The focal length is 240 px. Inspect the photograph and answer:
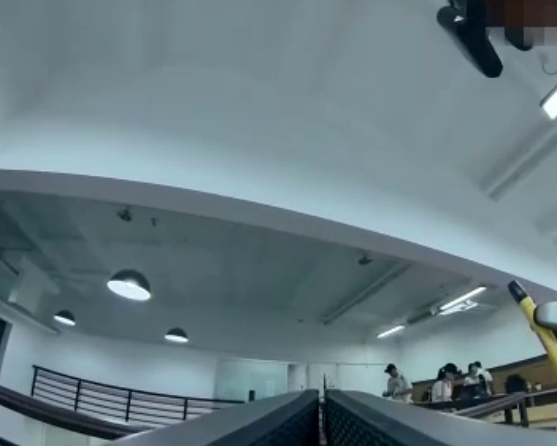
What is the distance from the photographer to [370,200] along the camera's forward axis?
1.696 meters

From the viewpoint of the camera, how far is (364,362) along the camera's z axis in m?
6.069

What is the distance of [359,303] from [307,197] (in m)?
4.831

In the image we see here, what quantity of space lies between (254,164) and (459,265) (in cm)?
183.3

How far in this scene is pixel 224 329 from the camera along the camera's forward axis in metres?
6.173

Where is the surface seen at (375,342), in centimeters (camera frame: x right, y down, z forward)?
(303.8, 373.9, 652.4)

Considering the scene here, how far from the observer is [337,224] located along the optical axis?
1.469m

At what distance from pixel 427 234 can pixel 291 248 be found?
107.69 inches

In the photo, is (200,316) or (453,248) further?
(200,316)

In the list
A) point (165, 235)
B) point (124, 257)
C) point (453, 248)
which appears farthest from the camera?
point (124, 257)

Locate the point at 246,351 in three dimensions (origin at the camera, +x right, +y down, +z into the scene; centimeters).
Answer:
(-96.8, 344.5, 594.5)

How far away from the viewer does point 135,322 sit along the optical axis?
587.9 cm

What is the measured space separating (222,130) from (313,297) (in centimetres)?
470.5

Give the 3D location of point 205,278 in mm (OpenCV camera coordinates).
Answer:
(-1622, 1168, 5152)

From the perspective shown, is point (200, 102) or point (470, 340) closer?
point (200, 102)

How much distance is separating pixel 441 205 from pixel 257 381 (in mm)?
6483

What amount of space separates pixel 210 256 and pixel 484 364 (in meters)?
6.489

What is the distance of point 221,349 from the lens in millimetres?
5872

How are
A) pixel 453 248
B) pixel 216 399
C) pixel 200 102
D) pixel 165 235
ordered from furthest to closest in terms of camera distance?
1. pixel 216 399
2. pixel 165 235
3. pixel 200 102
4. pixel 453 248

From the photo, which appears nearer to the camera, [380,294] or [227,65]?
[227,65]

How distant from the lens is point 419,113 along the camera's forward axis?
233.9cm

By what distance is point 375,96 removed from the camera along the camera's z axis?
2326 millimetres

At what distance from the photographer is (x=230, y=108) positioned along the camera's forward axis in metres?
2.014
